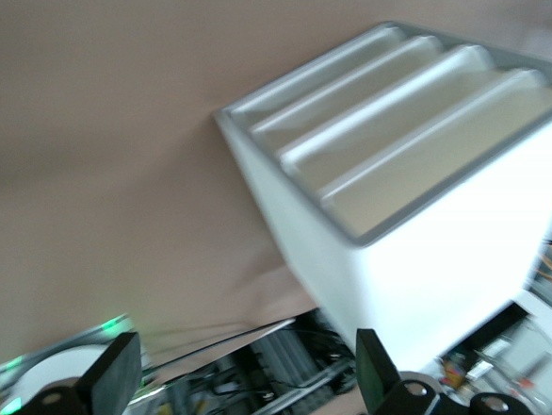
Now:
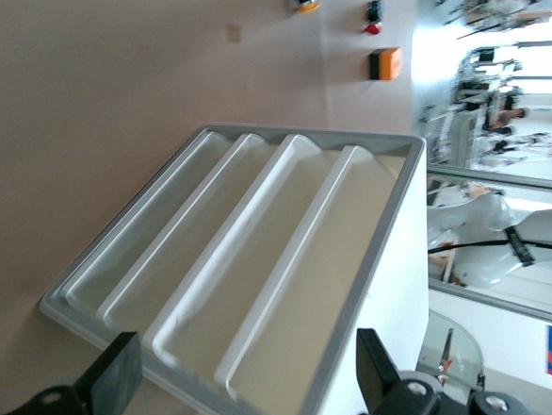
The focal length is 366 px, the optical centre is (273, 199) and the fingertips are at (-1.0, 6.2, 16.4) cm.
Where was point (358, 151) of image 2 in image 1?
[533, 74]
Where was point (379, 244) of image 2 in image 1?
[499, 149]
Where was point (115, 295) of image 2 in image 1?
[267, 121]
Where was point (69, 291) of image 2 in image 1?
[234, 110]
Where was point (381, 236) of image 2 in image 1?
[506, 143]
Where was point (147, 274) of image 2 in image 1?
[295, 115]
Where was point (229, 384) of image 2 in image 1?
[330, 197]
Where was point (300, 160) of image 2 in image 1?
[461, 73]
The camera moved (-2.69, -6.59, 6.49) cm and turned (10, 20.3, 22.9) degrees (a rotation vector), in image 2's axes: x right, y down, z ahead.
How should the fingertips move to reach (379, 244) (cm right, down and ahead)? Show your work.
In image 1: (499, 149)
Lens distortion: small
Without the rotation = (499, 149) rotated by (-10, -20.3, -22.9) degrees = (328, 166)
Disparity in y = 166 − 244 = -78 px
Pixels from centre = 166 − 199 = -33 px
Depth = (focal length × move down − pixels from centre × move ahead) ÷ disparity = (366 × (-6.59) − (-33) × 6.49) ÷ (-78) = (-2411.94 − (-214.17)) ÷ (-78) = -2197.77 ÷ (-78) = 28.2 cm
Right of the camera = (x − centre x) × depth ÷ focal length = (379 − 273) × 28.2 ÷ 366 = 8.2 cm
Down from the camera = (y − centre y) × depth ÷ focal length = (244 − 199) × 28.2 ÷ 366 = 3.5 cm
From the fingertips = (right, down, depth) − fingertips = (8.2, 3.5, 28.2) − (-1.0, 6.2, 16.4) = (9.2, -2.7, 11.8) cm
Would the fingertips close on that exact spot? no
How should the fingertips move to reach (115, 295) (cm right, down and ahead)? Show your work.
In image 1: (267, 121)
Lens distortion: small
Without the rotation = (267, 121) rotated by (-10, -20.3, -22.9) degrees = (116, 217)
Disparity in y = 217 − 295 = -78 px
Pixels from centre = 217 − 199 = 18 px
Depth = (focal length × move down − pixels from centre × move ahead) ÷ disparity = (366 × (-6.59) − 18 × 6.49) ÷ (-78) = (-2411.94 − 116.82) ÷ (-78) = -2528.76 ÷ (-78) = 32.4 cm
Right of the camera ≈ -14.1 cm
Down from the camera ≈ 8.6 cm
From the fingertips = (right, down, depth) − fingertips = (-14.1, 8.6, 32.4) − (-1.0, 6.2, 16.4) = (-13.1, 2.4, 16.0) cm
Would the fingertips close on that exact spot? no
